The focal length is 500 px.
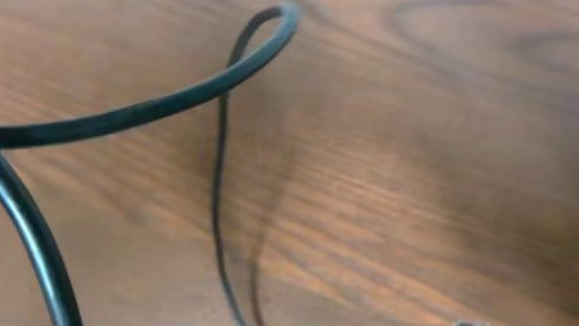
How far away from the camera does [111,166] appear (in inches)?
15.86

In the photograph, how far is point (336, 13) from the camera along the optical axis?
444 millimetres

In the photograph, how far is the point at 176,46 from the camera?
448mm

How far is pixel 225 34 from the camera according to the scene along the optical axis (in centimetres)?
44.7

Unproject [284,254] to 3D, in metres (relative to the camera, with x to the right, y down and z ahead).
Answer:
(-0.004, 0.067, 0.355)

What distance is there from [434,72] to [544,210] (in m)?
0.137

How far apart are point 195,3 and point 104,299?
27.2cm

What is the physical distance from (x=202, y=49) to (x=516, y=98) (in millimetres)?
262

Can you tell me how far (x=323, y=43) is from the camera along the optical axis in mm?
431

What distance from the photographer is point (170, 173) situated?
0.394 m

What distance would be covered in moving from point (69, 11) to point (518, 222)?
0.434m

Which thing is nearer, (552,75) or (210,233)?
(210,233)

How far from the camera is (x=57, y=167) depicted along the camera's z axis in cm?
40.8

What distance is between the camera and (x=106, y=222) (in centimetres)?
38.2

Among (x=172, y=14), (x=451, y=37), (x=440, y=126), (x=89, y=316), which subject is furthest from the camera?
(x=172, y=14)

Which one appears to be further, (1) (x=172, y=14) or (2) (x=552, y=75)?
(1) (x=172, y=14)

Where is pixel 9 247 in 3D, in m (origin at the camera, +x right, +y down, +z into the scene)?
(-0.217, 0.066, 0.382)
